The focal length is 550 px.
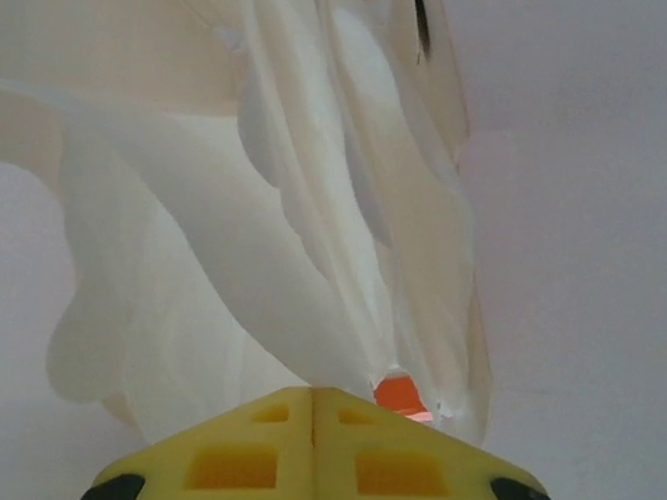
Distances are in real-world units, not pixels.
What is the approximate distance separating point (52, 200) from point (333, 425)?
14.3cm

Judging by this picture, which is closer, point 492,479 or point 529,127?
point 492,479

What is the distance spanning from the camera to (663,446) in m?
0.184

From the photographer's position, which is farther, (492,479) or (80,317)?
(80,317)

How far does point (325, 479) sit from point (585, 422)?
147 millimetres

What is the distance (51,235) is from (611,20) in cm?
19.8

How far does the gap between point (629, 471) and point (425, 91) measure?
13.9cm

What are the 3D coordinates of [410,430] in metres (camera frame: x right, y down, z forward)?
(0.010, 0.024, 0.076)

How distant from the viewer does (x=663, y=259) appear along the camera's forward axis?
0.595ft

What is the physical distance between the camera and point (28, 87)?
0.582 feet

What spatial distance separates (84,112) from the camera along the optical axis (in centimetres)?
17.6

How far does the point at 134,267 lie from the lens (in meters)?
0.180

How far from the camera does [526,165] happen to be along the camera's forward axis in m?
0.179

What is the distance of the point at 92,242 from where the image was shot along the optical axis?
18.0 centimetres

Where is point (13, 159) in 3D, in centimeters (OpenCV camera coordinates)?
(-10.9, -3.1, 18.0)

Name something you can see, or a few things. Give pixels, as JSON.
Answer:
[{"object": "filter", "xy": [270, 178]}]

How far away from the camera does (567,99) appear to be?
179 millimetres
